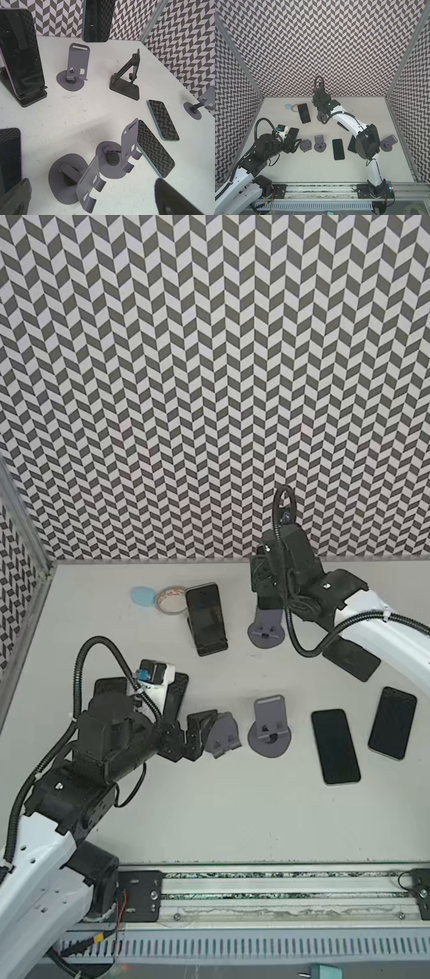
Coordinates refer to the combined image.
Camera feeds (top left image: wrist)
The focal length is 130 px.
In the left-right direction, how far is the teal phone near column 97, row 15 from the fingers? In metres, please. Right by 0.018 meters.
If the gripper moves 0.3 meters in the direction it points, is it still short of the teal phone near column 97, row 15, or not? No.
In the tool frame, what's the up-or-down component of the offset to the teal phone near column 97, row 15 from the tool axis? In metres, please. Up by 0.134 meters.
